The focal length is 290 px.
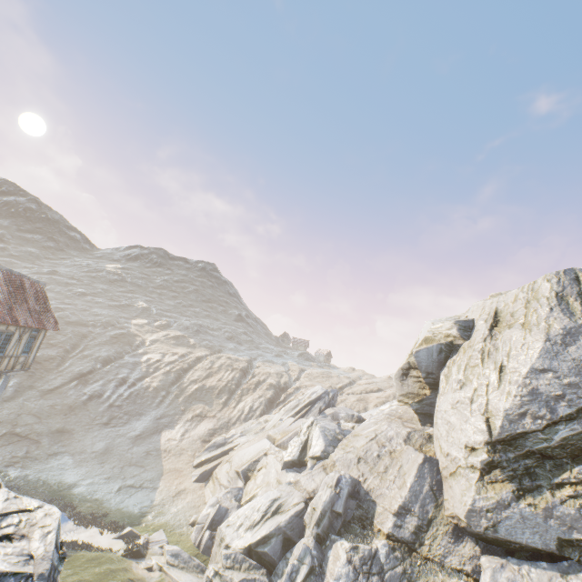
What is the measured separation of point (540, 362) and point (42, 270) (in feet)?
310

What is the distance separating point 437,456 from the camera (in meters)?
18.7

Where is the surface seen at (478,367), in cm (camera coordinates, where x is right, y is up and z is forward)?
(1149, -470, 1781)

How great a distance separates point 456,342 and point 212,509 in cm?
2333

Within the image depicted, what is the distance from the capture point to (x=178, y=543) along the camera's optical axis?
2069 cm

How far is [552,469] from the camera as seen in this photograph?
12.9 m

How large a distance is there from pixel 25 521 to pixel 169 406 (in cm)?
3849

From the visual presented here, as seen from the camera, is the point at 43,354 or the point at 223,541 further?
the point at 43,354

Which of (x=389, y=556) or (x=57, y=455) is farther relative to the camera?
(x=57, y=455)

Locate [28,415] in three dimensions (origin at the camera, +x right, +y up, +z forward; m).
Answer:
(-27.98, -13.24, 31.03)

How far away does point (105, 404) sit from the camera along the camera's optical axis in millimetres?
36781

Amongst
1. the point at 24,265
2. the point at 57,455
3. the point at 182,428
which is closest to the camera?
the point at 57,455

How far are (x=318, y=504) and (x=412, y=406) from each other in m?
10.1

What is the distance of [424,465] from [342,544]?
21.9ft

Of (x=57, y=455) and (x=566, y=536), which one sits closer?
(x=566, y=536)

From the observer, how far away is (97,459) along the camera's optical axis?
2877 cm

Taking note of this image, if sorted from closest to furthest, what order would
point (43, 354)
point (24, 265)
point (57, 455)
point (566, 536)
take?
1. point (566, 536)
2. point (57, 455)
3. point (43, 354)
4. point (24, 265)

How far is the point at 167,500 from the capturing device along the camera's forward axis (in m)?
25.2

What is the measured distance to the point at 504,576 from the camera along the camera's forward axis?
40.5 ft

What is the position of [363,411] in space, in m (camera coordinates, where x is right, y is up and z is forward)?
(10.26, -17.11, 41.31)

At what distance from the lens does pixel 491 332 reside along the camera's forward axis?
1859cm

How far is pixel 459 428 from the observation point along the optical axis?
16.8m

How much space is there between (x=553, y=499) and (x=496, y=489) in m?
2.03
